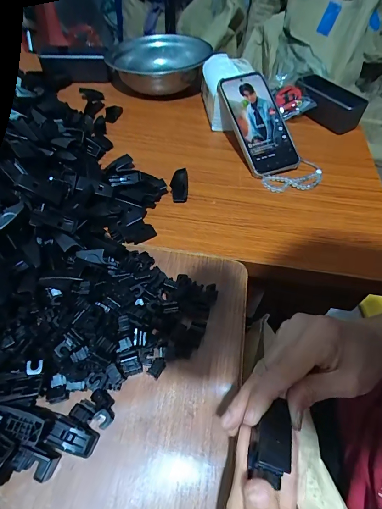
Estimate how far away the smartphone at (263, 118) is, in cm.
47.3
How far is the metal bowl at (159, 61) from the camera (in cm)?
61.6
